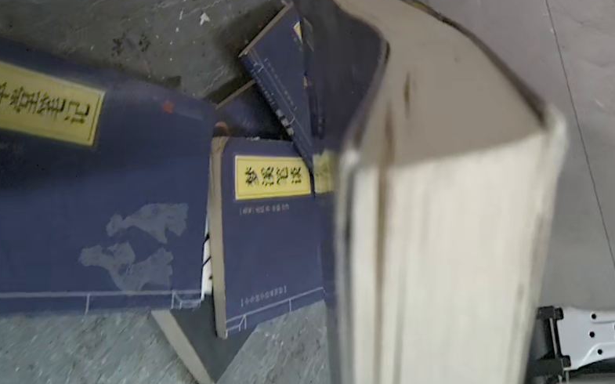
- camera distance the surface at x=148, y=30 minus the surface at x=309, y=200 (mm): -73
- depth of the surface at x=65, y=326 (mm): 349
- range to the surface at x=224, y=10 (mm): 476
